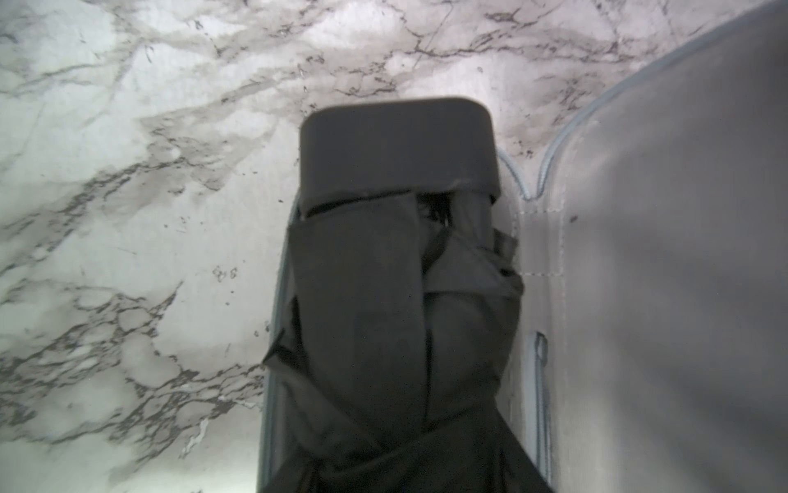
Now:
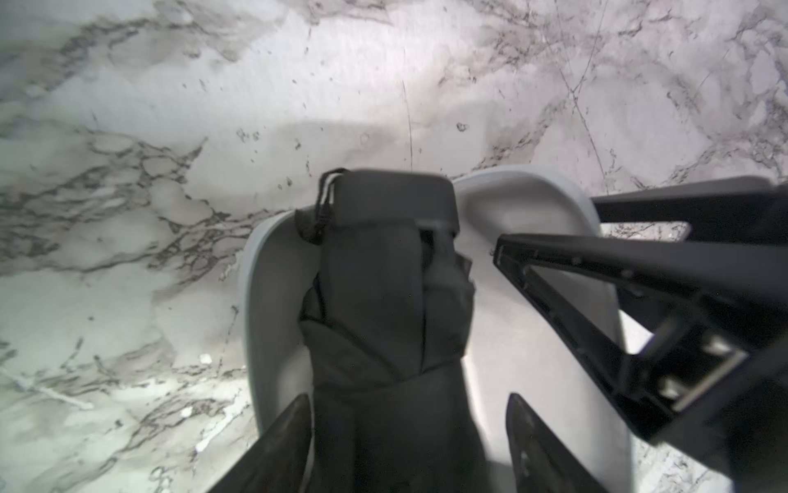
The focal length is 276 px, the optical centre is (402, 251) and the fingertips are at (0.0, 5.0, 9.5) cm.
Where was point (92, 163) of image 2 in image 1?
[75, 321]
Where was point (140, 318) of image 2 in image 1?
out of view
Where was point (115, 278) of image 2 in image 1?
[78, 452]
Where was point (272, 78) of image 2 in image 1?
[256, 201]
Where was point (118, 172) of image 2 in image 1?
[96, 329]
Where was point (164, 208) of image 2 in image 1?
[133, 367]
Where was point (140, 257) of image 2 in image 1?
[104, 427]
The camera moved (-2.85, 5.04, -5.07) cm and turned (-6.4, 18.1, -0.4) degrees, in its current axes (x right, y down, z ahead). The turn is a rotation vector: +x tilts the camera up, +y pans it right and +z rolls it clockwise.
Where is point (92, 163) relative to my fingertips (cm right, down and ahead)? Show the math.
In image 1: (75, 321)
Lens distortion: small
Without the rotation = (75, 321) rotated by (6.4, -18.1, 0.4) degrees = (-257, 321)
Shift in x = -257 - 92 = -349 px
Pixels from centre = -257 - 402 = -659 px
Depth = (focal length · move right - pixels from centre · move ahead) / shift = (276 · (-2.85) - (-659) · (-5.07)) / (-349) = (-786.6 - 3341.13) / (-349) = -4127.73 / (-349) = 11.8 cm
Right of the camera ≈ -13.3 cm
Down from the camera ≈ -3.6 cm
Offset = (right, down, depth) - fingertips = (-13.3, -3.6, 11.8) - (0.0, 5.0, 9.5) = (-13.3, -8.6, 2.3) cm
Between the fingers? no
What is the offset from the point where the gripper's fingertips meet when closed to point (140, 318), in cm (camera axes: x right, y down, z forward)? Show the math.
In image 1: out of view, so can't triangulate
Depth by eye ≈ 12.3 cm
Right of the camera ≈ -11.7 cm
Down from the camera ≈ 2.8 cm
Offset = (right, down, depth) - fingertips = (-11.7, 2.8, 12.3) - (0.0, 5.0, 9.5) = (-11.7, -2.2, 2.8) cm
Between the fingers? no
